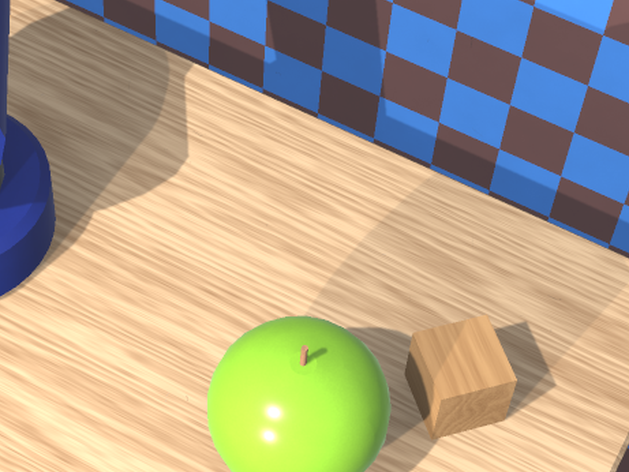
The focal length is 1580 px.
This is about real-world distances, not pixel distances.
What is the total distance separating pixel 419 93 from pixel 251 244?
0.312m

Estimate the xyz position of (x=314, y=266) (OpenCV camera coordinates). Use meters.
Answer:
(0.000, 0.013, 0.667)

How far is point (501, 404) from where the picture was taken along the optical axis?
61.6cm

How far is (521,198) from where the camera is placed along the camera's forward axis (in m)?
0.980

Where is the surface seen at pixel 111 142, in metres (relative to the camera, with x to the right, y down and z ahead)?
(-0.090, -0.042, 0.701)

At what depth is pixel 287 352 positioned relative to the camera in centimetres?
56.7

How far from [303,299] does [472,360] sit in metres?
0.085

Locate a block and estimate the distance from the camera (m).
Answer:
(460,377), 0.603 m

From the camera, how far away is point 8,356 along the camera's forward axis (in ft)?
2.075

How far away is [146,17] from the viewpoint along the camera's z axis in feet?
3.395

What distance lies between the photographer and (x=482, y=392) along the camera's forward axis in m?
0.602

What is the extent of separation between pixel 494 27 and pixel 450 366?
329 millimetres

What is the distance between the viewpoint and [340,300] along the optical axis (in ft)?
2.158

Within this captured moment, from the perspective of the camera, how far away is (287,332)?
0.575 metres
